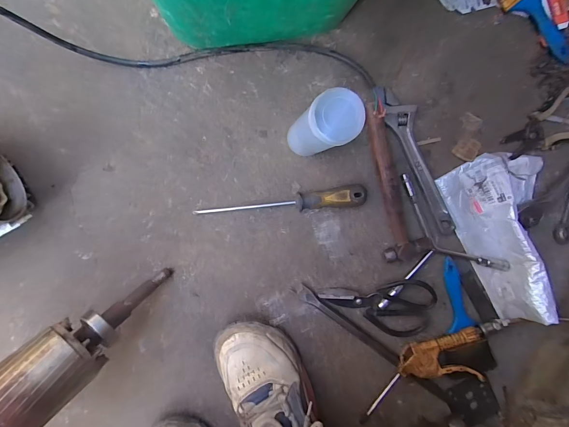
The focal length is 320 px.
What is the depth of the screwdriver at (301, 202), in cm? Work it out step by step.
Opposite edges: (193, 214), (363, 185)
Actual size across the line of sight ~ 24.9 cm
Size in the image = sqrt((363 - 193)**2 + (214 - 185)**2) = 172 px
Depth = focal length * actual size / size in the image = 320 * 24.9 / 172 = 46.3 cm
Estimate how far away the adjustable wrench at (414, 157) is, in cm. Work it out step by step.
Opposite edges: (379, 87), (451, 233)
Actual size across the line of sight ~ 25.6 cm
Size in the image = sqrt((451 - 379)**2 + (233 - 87)**2) = 163 px
Depth = focal length * actual size / size in the image = 320 * 25.6 / 163 = 50.3 cm
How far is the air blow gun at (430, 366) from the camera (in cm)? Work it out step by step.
Opposite edges: (360, 421), (510, 321)
Actual size across the line of sight ~ 28.4 cm
Size in the image = sqrt((510 - 360)**2 + (421 - 321)**2) = 180 px
Depth = focal length * actual size / size in the image = 320 * 28.4 / 180 = 50.5 cm
